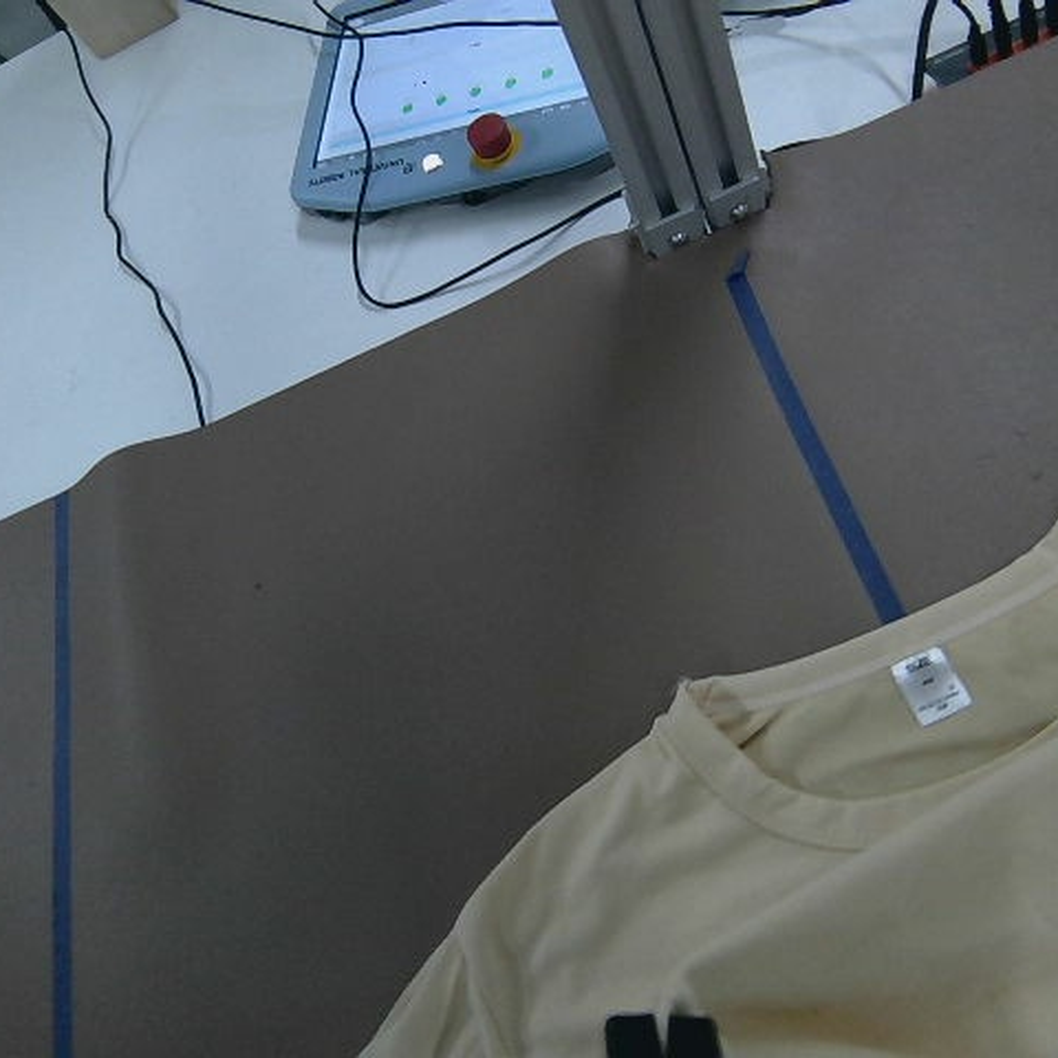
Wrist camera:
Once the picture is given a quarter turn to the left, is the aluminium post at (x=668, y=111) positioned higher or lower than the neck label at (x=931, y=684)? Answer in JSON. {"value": "lower"}
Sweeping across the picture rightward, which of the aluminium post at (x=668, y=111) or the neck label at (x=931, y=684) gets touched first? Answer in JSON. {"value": "the aluminium post"}
